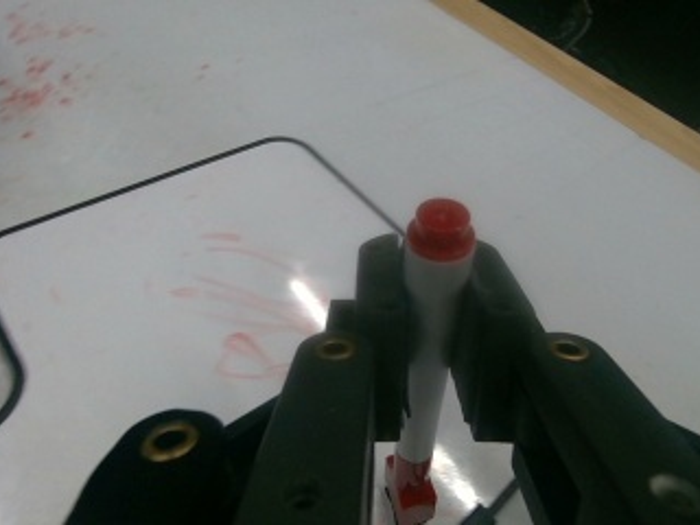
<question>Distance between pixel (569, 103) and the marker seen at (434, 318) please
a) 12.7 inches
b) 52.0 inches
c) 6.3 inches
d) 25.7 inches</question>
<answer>a) 12.7 inches</answer>
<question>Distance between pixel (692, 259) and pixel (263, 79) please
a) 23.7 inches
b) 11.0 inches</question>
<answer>b) 11.0 inches</answer>
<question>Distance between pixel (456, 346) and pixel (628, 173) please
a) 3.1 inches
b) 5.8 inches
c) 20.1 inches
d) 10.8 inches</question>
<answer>d) 10.8 inches</answer>
